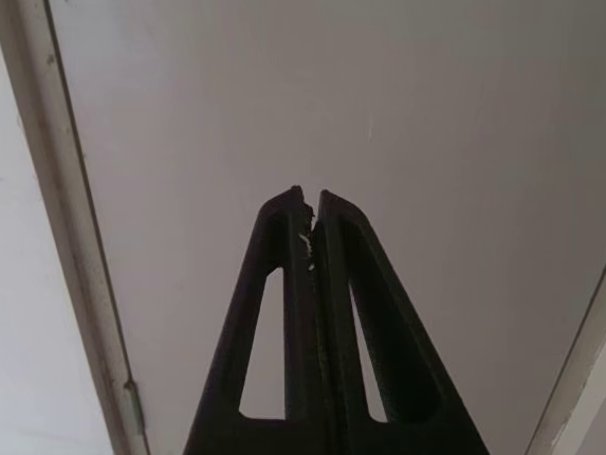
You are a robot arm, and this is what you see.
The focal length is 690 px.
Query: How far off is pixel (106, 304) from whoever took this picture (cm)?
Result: 74.0 cm.
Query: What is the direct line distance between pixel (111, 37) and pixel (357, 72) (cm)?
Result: Around 19.9 cm, point to point.
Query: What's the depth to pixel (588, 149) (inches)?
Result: Looks like 23.9 in.
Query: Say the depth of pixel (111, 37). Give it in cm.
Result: Roughly 54.3 cm.
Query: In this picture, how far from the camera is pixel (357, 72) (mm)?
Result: 562 mm, roughly.
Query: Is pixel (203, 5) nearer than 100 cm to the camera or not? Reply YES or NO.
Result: YES
